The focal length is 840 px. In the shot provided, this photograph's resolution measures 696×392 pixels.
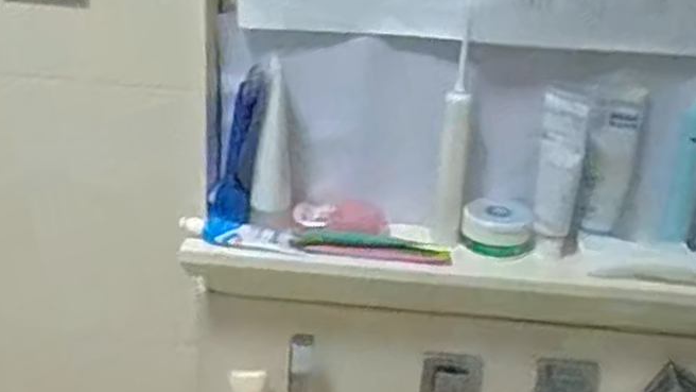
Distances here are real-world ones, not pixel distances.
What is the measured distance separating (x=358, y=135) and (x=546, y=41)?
20.4 cm

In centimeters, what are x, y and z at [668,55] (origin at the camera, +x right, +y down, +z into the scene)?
(29.3, -12.8, 75.5)

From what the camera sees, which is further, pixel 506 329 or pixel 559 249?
pixel 506 329

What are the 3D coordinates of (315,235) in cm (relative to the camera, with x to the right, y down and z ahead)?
(-3.0, 3.7, 79.3)

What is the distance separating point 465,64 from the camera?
0.767 m

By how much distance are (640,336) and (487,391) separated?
6.63 inches

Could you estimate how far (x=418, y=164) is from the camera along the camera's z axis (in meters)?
0.822

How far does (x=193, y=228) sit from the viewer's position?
2.607 feet

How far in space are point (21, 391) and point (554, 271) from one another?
64.4cm

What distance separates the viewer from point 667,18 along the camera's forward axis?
0.746 metres

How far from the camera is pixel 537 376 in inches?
34.64

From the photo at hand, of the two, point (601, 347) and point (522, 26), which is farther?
point (601, 347)

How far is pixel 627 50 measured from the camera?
749mm

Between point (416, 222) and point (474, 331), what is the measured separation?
13.5 centimetres

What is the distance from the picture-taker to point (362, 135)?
0.830 metres

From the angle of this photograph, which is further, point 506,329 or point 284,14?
point 506,329

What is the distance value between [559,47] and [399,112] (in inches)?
6.44

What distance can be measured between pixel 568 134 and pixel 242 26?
1.036ft

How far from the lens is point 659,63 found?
2.487 feet

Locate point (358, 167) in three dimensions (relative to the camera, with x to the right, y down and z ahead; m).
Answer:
(0.010, -0.029, 0.842)

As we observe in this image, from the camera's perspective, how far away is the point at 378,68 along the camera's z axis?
801 mm
